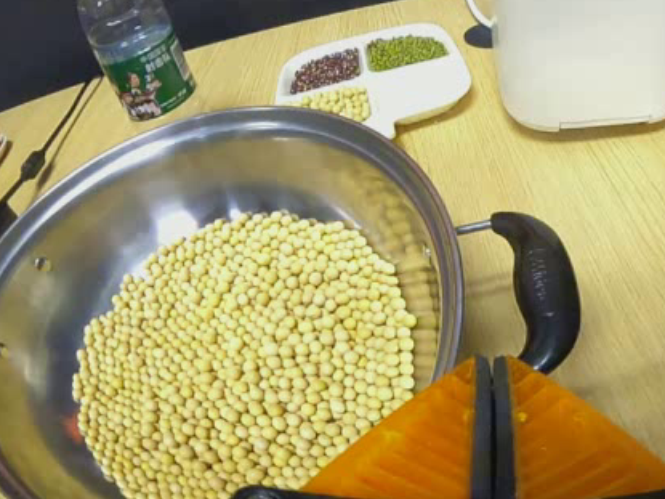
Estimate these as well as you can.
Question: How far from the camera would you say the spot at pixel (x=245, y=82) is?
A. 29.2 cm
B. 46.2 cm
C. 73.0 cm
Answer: B

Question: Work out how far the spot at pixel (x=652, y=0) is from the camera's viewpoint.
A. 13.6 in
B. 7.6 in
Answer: B

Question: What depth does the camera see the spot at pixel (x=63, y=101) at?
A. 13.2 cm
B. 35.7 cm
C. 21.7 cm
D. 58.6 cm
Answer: D

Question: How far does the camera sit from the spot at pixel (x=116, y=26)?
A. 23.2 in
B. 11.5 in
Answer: B

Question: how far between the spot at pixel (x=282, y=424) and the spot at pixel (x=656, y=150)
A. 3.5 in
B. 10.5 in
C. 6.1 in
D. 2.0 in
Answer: B

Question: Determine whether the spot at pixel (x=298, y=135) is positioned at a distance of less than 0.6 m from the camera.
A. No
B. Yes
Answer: B

